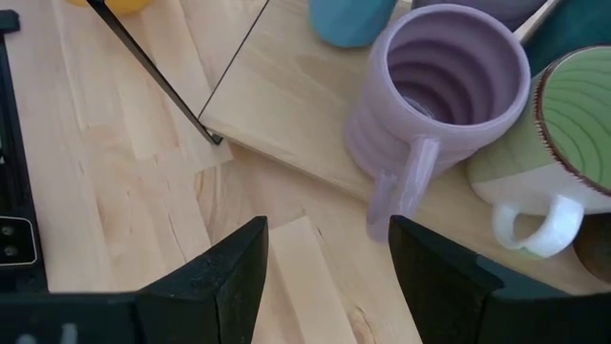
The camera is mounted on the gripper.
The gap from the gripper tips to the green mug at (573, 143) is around 20 centimeters.
